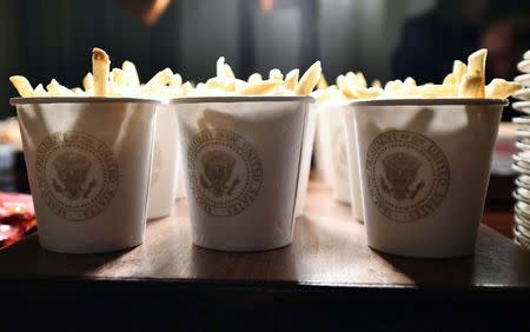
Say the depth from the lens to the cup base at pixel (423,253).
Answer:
Estimated at 0.436m.
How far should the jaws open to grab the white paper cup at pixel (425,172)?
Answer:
Somewhere near 0.084m.
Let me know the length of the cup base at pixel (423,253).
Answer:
I'd say 0.056m.
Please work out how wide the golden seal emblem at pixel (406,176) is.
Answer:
About 0.049m across.
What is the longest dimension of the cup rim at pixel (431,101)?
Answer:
I make the cup rim at pixel (431,101) about 0.082m.
